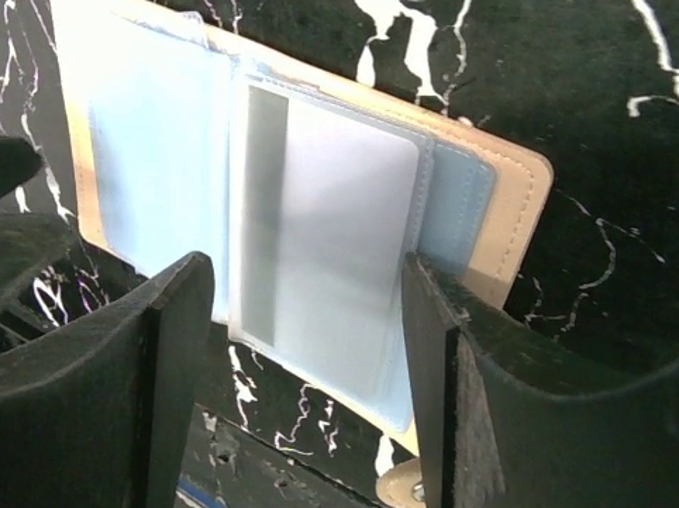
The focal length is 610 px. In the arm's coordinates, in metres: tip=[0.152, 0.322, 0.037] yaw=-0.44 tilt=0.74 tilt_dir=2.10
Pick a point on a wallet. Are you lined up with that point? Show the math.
Wallet: pixel (252, 162)
Going straight down, the gripper lands at: (346, 233)
Error right in the picture ≈ -0.032 m
Error up in the picture ≈ 0.012 m
Picture right, in the arm's axes = (cos(yaw), sin(yaw)) = (cos(-0.44), sin(-0.44)) = (0.905, -0.426)
Picture up, in the arm's axes = (-sin(yaw), cos(yaw)) = (0.426, 0.905)
Move = error right · picture right + error up · picture up = -0.032 · (0.905, -0.426) + 0.012 · (0.426, 0.905) = (-0.024, 0.024) m
New position = tip + move = (0.152, 0.322) + (-0.024, 0.024) = (0.128, 0.346) m
Length of the move = √((-0.024)² + 0.024²) = 0.034 m
Lined up (within 0.02 m)? 0.034 ≥ 0.02, so no
